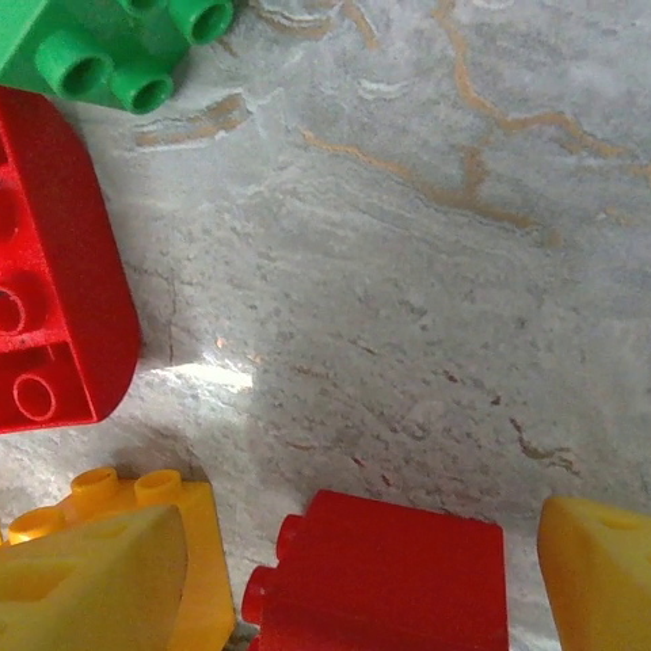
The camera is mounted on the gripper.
Question: Which is nearer to bumping into the top border of the picture: the red lego at (372,575) or the green brick at (109,53)?
a: the red lego b: the green brick
Answer: b

Question: For a narrow frame that holds only half the photo, left or right, which half should go in so the green brick at (109,53) is included?
a: right b: left
Answer: b

Question: If the image were wrongly displayed as its mirror image, which way would one look from the green brick at (109,53) to find the red lego at (372,575), left or right?
a: right b: left
Answer: b

